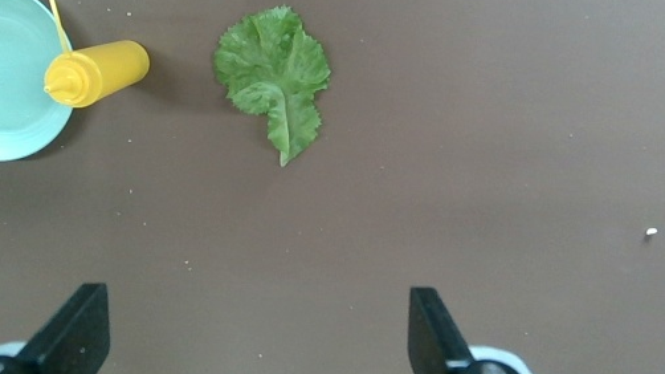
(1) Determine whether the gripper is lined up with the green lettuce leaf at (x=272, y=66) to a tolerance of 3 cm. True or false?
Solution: False
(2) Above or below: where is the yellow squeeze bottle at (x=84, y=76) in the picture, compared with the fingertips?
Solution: Above
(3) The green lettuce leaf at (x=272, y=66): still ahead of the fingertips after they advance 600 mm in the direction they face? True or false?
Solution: False
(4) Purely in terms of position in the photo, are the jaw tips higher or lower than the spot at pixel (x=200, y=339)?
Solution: Higher
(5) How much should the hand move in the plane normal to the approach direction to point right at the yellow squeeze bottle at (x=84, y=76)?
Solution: Left by 16.1 cm / up by 5.9 cm
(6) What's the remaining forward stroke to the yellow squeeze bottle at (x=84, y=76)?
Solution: 26.4 cm
